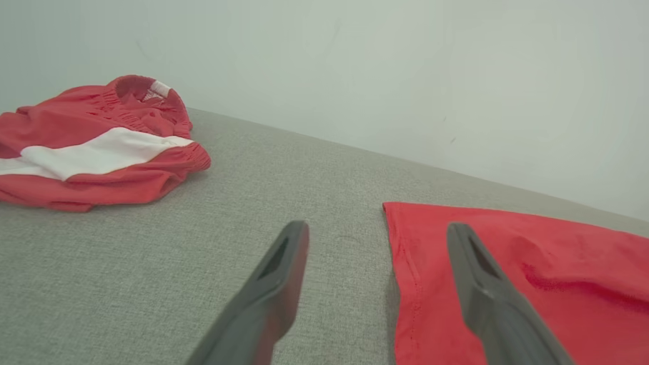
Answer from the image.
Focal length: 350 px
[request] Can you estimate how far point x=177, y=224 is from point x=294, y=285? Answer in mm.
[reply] About 213 mm
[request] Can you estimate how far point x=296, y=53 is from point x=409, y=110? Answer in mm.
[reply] About 229 mm
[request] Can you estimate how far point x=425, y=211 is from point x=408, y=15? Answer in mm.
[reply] About 415 mm
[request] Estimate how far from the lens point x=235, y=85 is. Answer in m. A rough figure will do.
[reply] About 0.68 m
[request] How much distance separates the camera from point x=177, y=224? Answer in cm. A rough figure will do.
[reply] About 28 cm
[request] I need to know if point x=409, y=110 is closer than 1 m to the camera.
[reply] Yes
